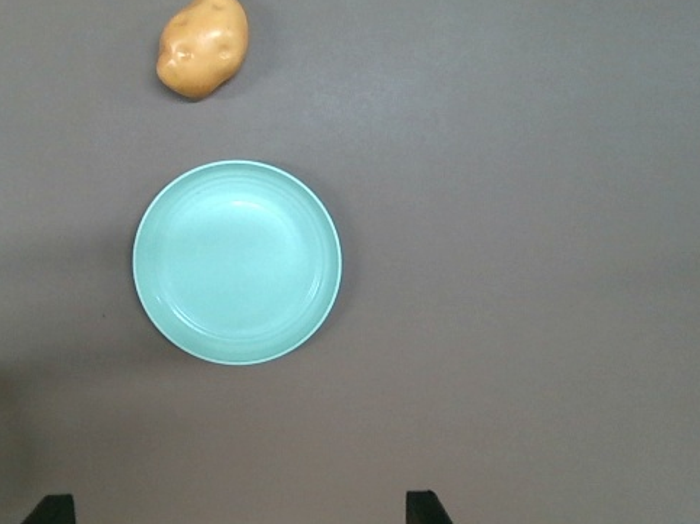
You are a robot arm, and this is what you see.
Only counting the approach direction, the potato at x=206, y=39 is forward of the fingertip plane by 34.3 cm.
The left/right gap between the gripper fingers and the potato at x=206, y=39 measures 5.5 cm left.
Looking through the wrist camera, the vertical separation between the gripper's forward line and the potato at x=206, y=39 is 22.6 cm up.
